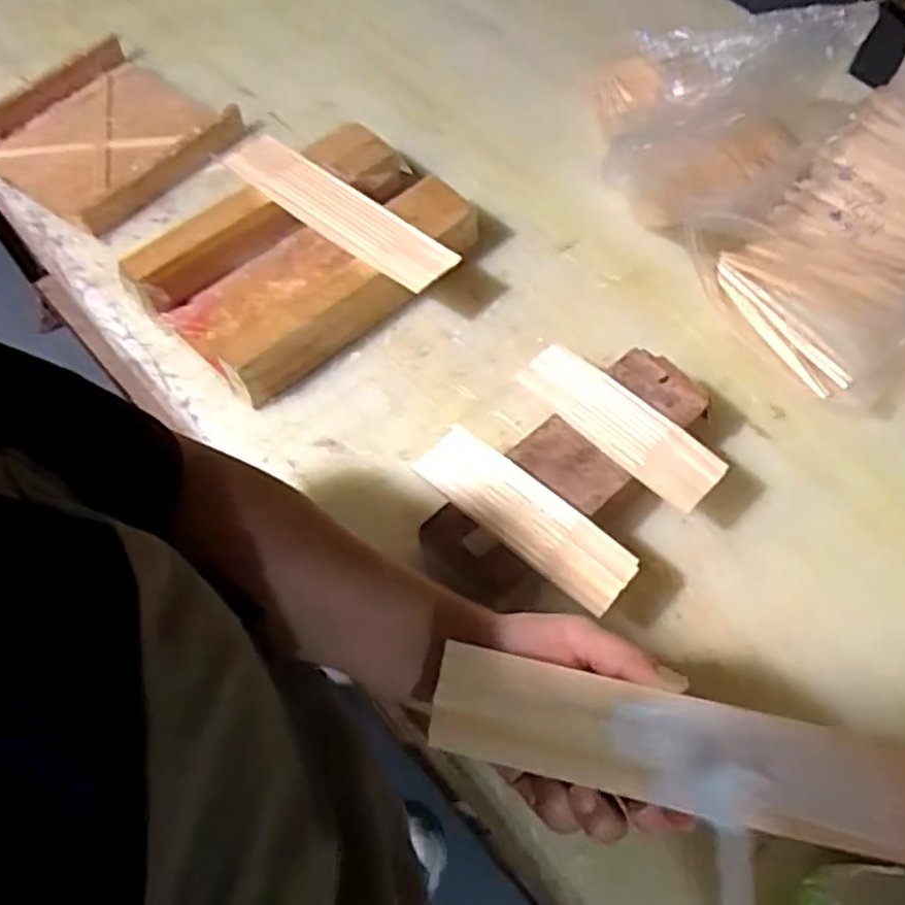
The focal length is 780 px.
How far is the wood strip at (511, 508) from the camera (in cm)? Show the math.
Endpoints: (436, 445), (621, 591)
Actual span ≈ 17.4 cm
Span in the image = √((621 − 436)² + (591 − 445)²) = 236 px
Depth = focal length × actual span ÷ span in the image = 780 × 17.4 ÷ 236 = 57.5 cm
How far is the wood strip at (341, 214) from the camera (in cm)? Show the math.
Endpoints: (235, 146), (440, 276)
Actual span ≈ 22.7 cm
Span in the image = √((440 − 235)² + (276 − 146)²) = 243 px
Depth = focal length × actual span ÷ span in the image = 780 × 22.7 ÷ 243 = 72.9 cm
